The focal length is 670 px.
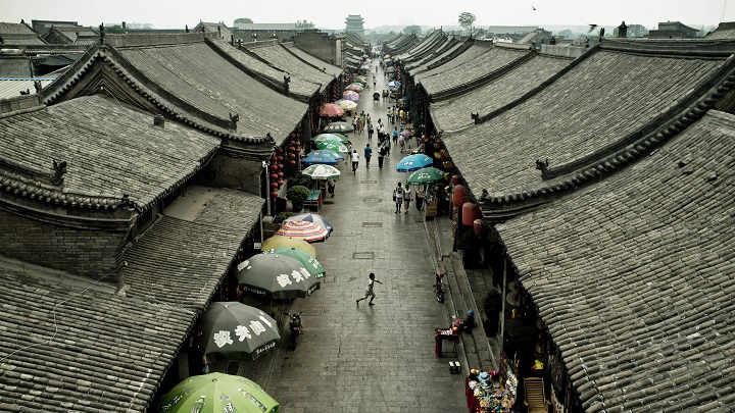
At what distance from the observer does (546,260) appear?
14.5m

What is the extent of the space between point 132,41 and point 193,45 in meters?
9.35

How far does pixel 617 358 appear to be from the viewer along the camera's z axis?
34.7 feet

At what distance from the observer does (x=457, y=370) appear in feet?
62.7

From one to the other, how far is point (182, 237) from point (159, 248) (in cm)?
108

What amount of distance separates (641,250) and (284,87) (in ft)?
97.9

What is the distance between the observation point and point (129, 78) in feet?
75.6

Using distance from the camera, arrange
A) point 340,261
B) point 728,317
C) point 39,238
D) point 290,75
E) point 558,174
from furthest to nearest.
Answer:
point 290,75, point 340,261, point 558,174, point 39,238, point 728,317

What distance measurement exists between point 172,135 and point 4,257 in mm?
8459

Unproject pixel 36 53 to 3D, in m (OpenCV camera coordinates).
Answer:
(-22.28, -10.30, 45.34)

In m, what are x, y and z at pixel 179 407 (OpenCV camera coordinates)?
(-3.58, 3.83, 12.83)

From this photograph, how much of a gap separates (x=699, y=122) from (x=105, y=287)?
14.1 meters

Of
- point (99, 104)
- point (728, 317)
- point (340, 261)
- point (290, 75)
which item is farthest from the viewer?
point (290, 75)

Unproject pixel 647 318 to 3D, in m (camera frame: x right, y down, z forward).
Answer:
(4.61, 1.85, 11.10)

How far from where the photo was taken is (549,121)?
23625 millimetres

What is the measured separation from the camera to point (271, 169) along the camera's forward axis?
29656 mm

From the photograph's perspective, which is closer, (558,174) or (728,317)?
(728,317)

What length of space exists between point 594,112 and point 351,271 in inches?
440

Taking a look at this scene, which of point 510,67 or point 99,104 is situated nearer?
point 99,104

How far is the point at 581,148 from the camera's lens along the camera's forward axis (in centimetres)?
1917

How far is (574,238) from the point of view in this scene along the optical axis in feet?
48.7

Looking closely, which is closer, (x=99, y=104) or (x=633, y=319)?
(x=633, y=319)

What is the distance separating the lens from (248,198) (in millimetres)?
23391
